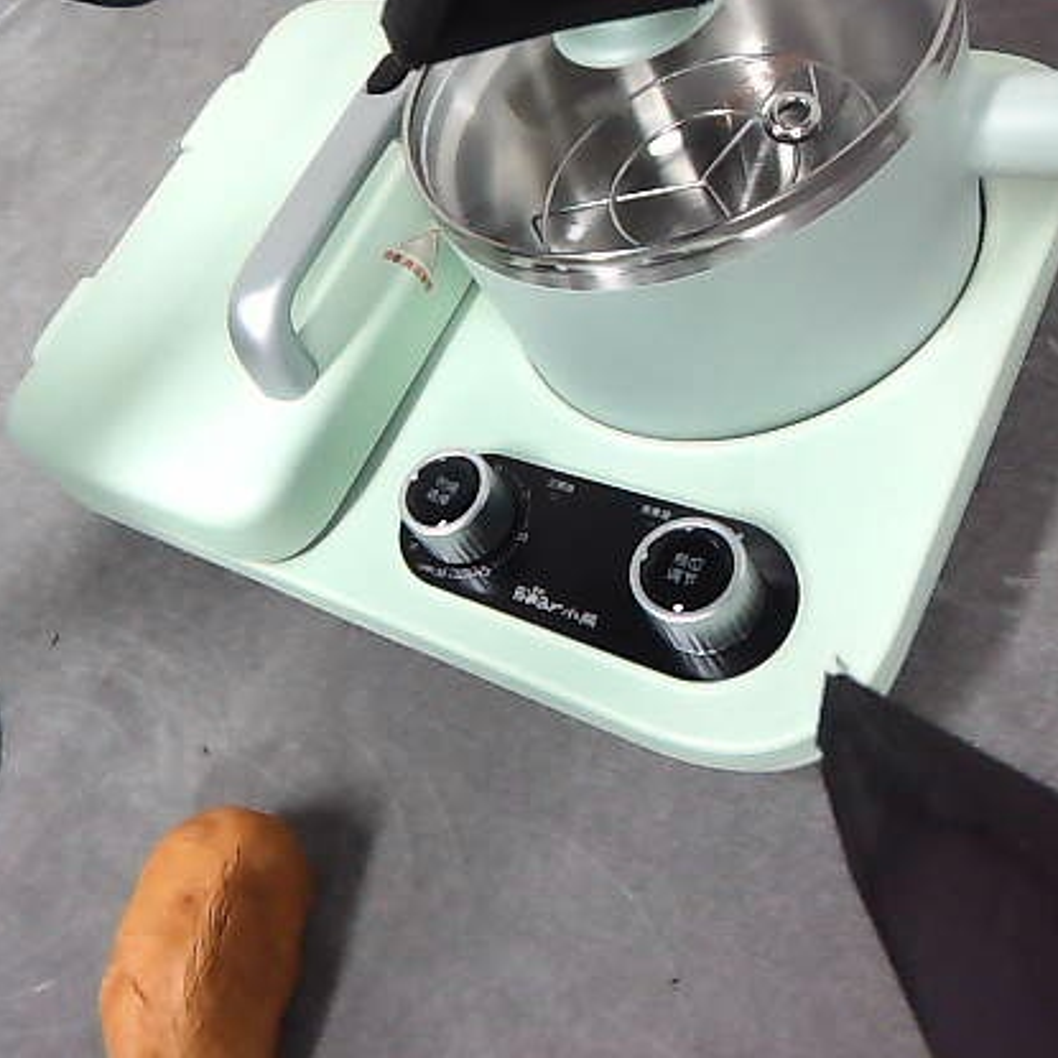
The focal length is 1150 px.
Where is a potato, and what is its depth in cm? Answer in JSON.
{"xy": [202, 970], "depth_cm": 34.7}
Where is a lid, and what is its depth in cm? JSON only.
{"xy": [572, 177], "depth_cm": 36.1}
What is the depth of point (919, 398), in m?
0.331
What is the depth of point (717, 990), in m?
0.324
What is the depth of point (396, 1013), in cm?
36.2
